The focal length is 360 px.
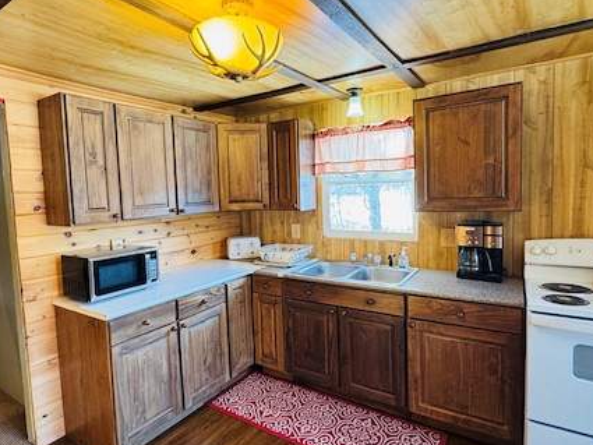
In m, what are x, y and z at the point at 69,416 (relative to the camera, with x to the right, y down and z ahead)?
(-1.47, 1.25, 2.31)

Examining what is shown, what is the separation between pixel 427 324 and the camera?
91.0 inches

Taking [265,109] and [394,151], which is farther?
[265,109]

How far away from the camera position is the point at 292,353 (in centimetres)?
288

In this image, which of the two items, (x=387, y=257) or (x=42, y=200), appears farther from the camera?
(x=387, y=257)

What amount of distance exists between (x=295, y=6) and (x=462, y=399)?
7.57 ft

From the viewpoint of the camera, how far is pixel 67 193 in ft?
6.88

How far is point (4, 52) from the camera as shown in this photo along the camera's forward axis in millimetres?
1838

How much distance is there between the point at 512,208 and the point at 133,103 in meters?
2.77

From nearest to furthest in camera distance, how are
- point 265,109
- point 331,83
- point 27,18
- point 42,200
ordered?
1. point 27,18
2. point 42,200
3. point 331,83
4. point 265,109

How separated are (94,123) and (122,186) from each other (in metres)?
0.43

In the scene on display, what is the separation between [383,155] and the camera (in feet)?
9.66

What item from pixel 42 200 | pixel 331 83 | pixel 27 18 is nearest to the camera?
pixel 27 18

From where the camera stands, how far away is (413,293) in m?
2.33

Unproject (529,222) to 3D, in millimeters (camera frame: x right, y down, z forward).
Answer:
(1541, -4, 2513)

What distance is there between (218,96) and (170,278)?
1.52m

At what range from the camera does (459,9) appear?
162cm

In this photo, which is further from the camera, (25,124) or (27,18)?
(25,124)

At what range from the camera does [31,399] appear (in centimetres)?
219

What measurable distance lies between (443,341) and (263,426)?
1289mm

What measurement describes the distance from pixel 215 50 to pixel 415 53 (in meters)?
1.30

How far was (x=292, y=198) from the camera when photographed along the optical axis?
10.3ft

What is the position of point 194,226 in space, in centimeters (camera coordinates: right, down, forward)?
(-94, 3, 331)
